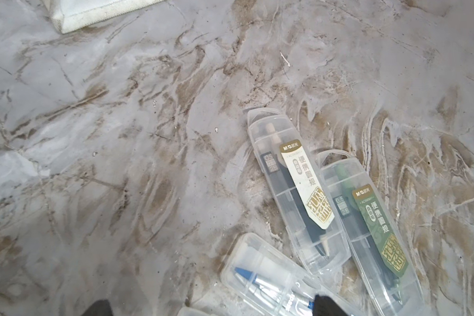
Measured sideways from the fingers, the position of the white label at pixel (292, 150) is 6.6 centimetres to the right.
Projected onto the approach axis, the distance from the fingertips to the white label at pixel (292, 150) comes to 14.6 centimetres.
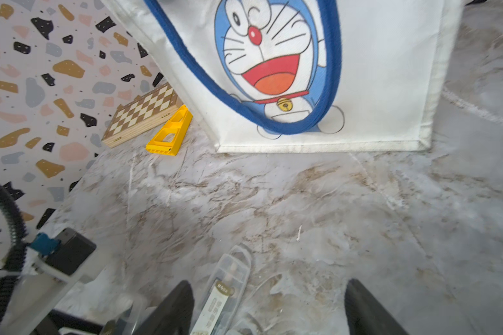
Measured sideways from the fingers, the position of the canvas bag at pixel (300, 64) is 2.9 centimetres to the right.
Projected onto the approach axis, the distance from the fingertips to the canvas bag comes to 17.4 centimetres.
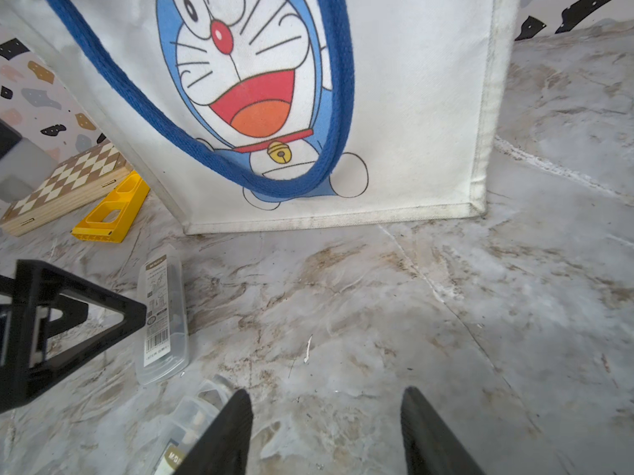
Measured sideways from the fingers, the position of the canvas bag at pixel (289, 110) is 2.8 centimetres to the left.
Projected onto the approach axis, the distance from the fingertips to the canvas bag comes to 14.9 centimetres.
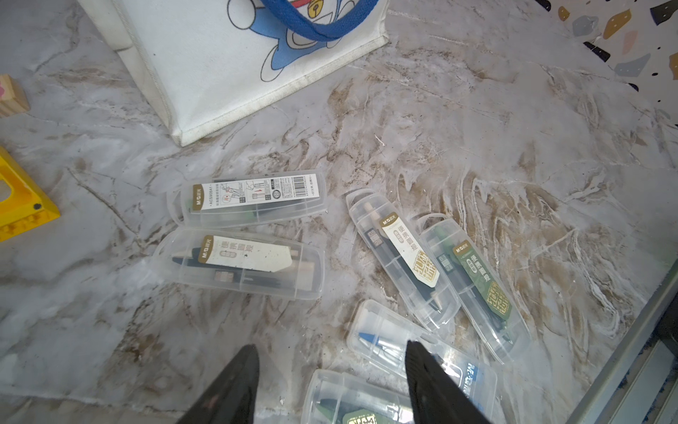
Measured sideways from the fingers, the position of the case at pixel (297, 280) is 3.4 centimetres to the left.
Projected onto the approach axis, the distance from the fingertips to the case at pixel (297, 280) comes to 10.6 centimetres.
